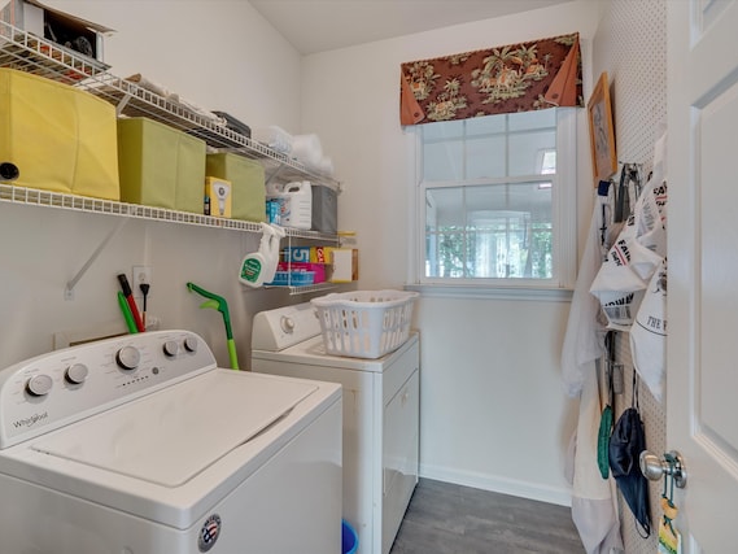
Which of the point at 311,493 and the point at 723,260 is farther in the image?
the point at 311,493

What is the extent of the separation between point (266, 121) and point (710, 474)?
2.34m

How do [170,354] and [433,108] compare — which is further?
[433,108]

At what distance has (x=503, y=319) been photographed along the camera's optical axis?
86.3 inches

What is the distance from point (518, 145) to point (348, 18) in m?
1.23

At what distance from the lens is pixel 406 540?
1834 millimetres

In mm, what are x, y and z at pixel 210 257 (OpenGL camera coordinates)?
(-762, 94, -1795)

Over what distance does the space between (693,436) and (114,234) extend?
62.8 inches

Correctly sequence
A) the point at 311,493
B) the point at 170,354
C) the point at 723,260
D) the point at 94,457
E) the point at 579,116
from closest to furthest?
1. the point at 723,260
2. the point at 94,457
3. the point at 311,493
4. the point at 170,354
5. the point at 579,116

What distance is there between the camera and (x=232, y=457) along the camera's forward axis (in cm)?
78

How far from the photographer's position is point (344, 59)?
248 centimetres

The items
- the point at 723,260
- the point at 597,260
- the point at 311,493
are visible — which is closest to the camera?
the point at 723,260

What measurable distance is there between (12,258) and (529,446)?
2.46 m

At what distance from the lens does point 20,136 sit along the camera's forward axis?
2.59ft

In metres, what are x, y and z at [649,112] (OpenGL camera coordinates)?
(0.92, 0.54, -1.25)

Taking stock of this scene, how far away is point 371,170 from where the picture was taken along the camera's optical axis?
2.43 meters

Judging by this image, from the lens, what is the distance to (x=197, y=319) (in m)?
1.72

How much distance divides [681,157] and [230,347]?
1.60 m

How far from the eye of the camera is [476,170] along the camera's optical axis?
90.6 inches

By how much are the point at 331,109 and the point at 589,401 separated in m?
2.25

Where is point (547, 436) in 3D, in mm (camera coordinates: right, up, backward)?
(1005, -897, -2136)

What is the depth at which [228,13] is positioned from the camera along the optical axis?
190cm

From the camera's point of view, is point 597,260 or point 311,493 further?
point 597,260
